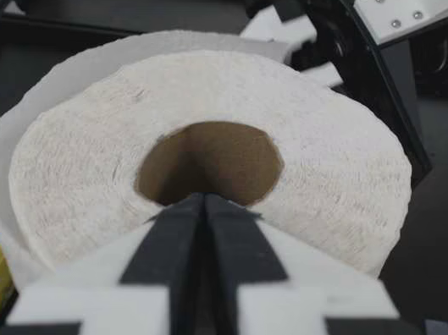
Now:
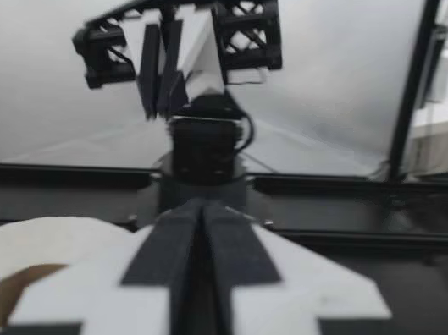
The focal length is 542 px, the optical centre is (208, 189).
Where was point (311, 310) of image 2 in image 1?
on the gripper
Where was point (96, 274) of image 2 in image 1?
on the gripper
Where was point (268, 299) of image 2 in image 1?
on the gripper
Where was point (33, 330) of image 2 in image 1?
on the gripper
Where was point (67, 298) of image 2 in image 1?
on the gripper
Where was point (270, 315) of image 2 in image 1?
on the gripper
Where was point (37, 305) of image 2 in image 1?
on the gripper
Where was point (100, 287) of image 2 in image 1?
on the gripper
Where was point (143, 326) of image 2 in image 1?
on the gripper
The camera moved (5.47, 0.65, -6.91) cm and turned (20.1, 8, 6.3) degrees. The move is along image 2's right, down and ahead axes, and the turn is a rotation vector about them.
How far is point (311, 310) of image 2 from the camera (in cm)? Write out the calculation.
In image 1: it moves with the camera, so can't triangulate
Depth ≈ 6.5 cm
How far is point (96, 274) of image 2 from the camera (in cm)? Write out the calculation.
In image 1: it moves with the camera, so can't triangulate
Depth ≈ 7.4 cm
